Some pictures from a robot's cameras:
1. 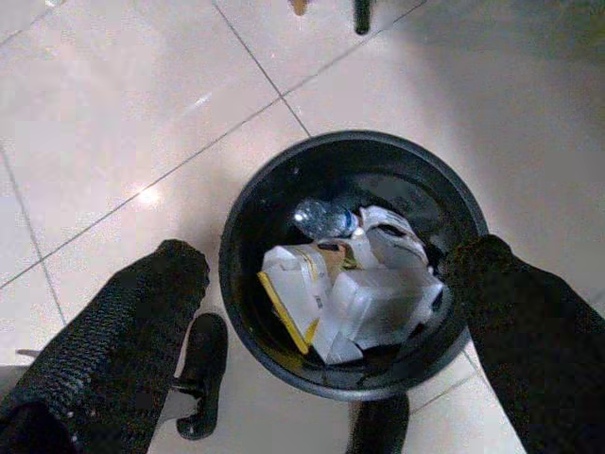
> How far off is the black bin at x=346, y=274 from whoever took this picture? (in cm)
38.2 centimeters
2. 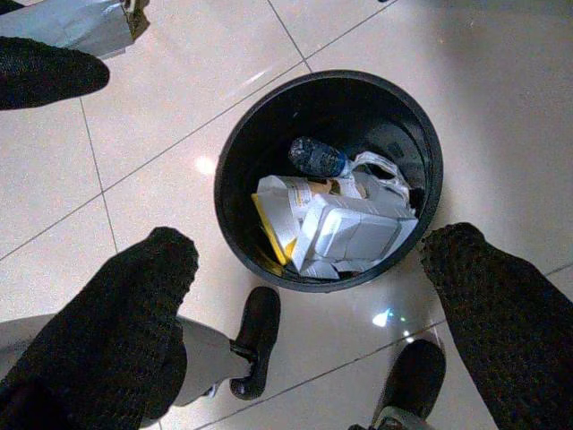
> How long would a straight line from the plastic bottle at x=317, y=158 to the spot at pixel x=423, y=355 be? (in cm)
32.4 centimeters
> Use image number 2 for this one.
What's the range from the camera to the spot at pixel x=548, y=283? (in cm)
7.2 centimeters
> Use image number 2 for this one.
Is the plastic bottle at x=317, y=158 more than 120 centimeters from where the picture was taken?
no
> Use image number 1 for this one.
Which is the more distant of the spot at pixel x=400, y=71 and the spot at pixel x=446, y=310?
the spot at pixel x=400, y=71
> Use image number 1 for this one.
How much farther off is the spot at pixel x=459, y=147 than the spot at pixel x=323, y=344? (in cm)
19.4 centimeters
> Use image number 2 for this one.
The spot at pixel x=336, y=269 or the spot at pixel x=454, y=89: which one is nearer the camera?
the spot at pixel x=336, y=269
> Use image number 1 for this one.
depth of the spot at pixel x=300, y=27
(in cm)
69.6 centimeters
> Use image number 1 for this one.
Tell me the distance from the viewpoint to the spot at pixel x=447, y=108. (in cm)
61.3 centimeters
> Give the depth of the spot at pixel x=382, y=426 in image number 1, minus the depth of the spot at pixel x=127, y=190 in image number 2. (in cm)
-28.6 centimeters
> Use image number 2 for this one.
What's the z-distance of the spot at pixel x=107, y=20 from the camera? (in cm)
18.1 centimeters
